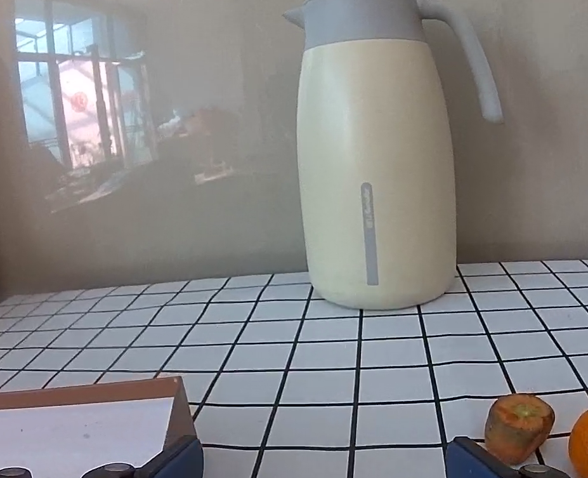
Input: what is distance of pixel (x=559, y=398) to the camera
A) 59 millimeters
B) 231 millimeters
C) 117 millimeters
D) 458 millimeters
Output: B
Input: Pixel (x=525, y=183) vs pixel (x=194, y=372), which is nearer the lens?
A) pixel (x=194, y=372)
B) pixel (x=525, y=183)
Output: A
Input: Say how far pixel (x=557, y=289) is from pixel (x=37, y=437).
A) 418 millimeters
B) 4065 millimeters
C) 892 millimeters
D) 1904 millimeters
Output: A
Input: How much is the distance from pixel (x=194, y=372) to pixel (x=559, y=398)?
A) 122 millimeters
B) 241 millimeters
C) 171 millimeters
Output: B
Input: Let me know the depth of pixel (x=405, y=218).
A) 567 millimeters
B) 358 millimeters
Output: B
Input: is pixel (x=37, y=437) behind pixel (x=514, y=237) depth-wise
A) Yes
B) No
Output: B
